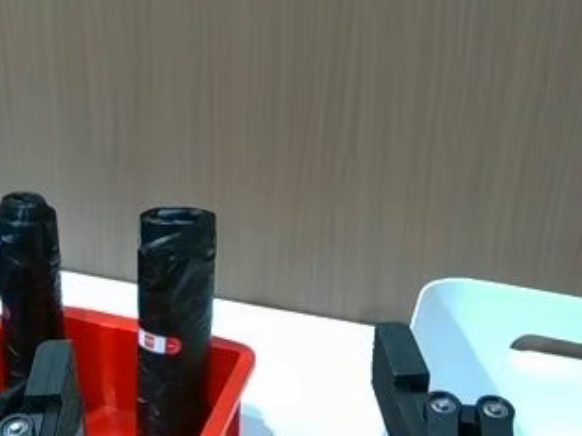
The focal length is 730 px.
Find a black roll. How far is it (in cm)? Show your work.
Position in the image: (177, 253)
Endpoints: (139, 340), (208, 340)
Size in pixels = 208 − 139 = 69 px
Actual size ≈ 4.1 cm
Distance from the camera = focal length × actual size ÷ size in pixels = 730 × 4.1 ÷ 69 = 43.4 cm
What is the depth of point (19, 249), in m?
0.444
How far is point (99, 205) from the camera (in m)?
0.669
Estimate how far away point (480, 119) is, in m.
0.537
